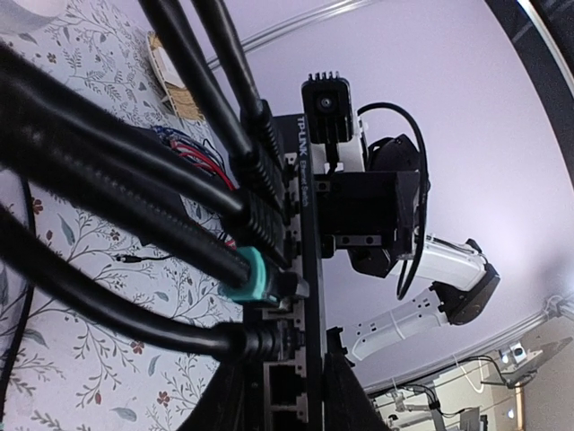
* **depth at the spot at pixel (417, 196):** 0.20 metres
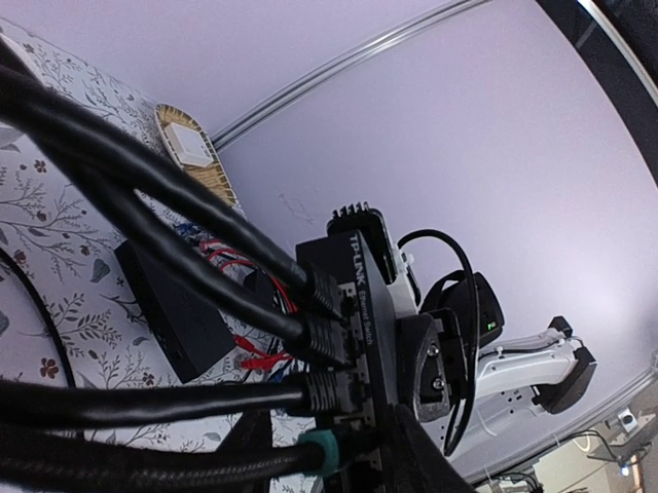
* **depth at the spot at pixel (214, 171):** 0.62 metres
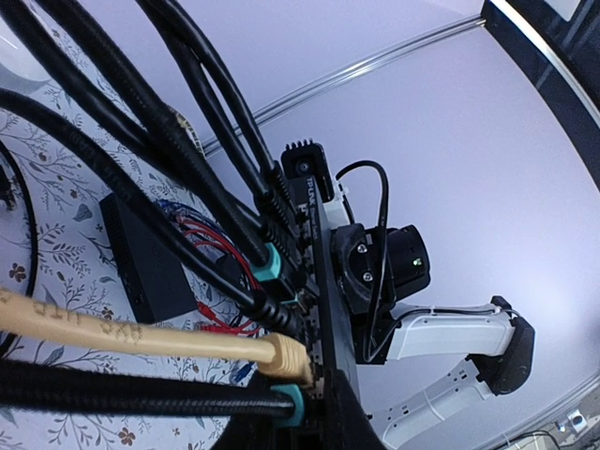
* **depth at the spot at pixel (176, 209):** 0.51 metres
